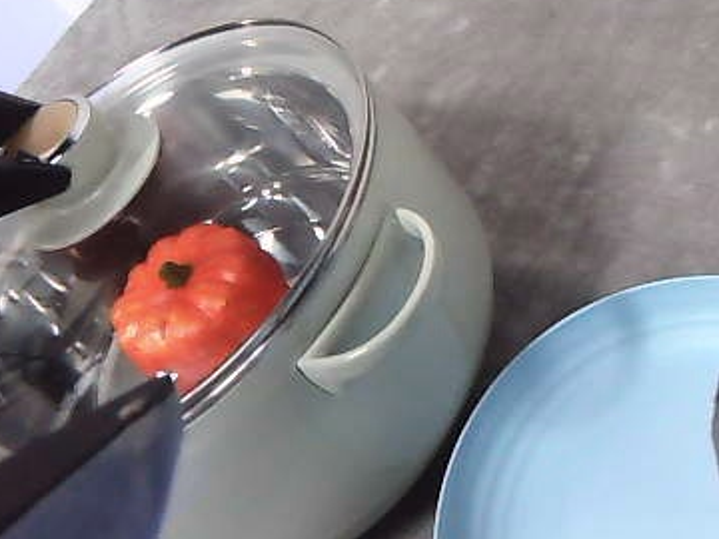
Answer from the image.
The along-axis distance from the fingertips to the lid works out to 34 centimeters.
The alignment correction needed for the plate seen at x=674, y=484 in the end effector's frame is 9 centimeters right and 15 centimeters down.
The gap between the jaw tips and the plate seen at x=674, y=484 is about 25 centimeters.
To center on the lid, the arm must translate left.
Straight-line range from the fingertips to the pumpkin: 28 centimeters.
